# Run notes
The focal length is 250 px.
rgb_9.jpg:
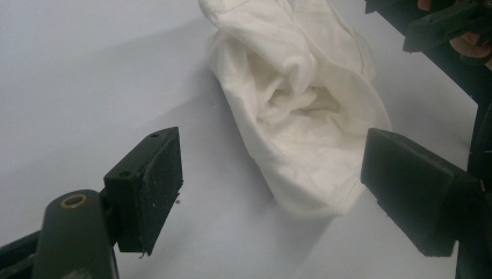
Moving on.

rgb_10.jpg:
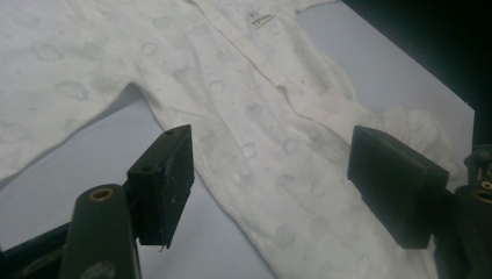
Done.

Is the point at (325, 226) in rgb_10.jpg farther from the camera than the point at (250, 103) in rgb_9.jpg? Yes
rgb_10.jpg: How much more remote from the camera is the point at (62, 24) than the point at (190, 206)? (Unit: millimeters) 27 mm
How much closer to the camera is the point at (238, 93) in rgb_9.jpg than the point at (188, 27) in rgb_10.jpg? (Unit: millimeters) 115 mm
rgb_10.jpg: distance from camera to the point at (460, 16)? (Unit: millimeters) 384 mm
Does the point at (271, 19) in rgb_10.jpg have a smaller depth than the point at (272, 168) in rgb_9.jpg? No
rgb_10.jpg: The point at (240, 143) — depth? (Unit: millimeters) 201 mm
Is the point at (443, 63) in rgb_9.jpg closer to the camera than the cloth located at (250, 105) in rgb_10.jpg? No
